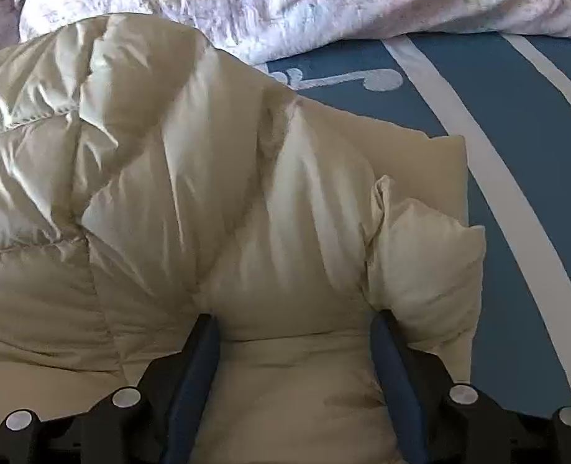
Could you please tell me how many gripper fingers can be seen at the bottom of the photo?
Two gripper fingers can be seen.
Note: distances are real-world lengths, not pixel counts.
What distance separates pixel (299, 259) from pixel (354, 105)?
Approximately 0.181m.
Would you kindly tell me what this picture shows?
The picture shows a shiny beige quilted item that looks like a puffer jacket, spread over a dark blue striped fabric with a pale, patterned fabric behind it and a gripper at the bottom edge.
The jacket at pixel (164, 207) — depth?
Approximately 0.100m.
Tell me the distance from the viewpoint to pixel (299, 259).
Approximately 0.103m.
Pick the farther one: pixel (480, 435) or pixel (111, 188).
Pixel (111, 188).
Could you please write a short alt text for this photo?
A beige quilted, padded item lies on dark blue fabric with pale stripes, with two dark gripper fingers in front.
